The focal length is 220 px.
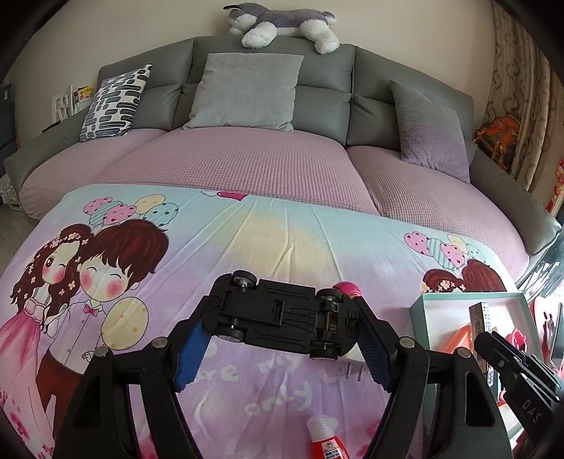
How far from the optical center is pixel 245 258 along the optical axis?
260 mm

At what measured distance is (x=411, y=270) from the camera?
0.891ft

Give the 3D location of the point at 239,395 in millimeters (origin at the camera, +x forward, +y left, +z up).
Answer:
(150, 35, -131)

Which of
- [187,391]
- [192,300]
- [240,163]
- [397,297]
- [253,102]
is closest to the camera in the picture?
[187,391]

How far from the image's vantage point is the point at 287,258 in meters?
0.27

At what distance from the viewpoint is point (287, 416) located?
14.1cm

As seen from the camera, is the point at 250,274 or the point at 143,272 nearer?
the point at 250,274

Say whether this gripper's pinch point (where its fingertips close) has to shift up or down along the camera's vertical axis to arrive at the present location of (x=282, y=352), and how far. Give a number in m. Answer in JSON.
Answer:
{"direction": "down", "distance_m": 0.067}

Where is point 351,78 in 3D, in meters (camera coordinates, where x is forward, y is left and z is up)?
(0.765, -0.332, 0.779)

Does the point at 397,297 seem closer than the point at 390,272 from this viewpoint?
Yes

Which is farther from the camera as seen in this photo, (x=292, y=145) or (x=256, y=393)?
(x=292, y=145)

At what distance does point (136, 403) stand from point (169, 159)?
0.52 metres

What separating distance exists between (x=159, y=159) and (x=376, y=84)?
0.94m

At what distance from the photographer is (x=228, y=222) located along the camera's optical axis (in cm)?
30.4

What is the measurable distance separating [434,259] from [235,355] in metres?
0.33

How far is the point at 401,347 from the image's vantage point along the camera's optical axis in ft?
0.21

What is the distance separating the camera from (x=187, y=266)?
23.9 cm

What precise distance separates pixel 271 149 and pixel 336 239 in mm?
366

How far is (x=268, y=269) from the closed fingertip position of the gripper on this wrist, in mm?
123

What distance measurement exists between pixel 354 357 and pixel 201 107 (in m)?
0.84

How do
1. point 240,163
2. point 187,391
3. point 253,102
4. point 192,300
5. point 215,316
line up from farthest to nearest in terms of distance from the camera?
point 253,102 → point 240,163 → point 192,300 → point 187,391 → point 215,316

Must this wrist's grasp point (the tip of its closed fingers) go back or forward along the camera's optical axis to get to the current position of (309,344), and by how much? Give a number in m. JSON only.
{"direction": "back", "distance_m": 0.043}

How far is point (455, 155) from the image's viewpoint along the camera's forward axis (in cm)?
63.4

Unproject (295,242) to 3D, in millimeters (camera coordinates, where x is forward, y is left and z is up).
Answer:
(290, -19, 1)

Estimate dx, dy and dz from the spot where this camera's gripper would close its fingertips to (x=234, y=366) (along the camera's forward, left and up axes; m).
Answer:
(0.039, 0.042, -0.076)

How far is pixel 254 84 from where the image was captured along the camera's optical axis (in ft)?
2.09

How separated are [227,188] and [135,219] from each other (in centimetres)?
18.4
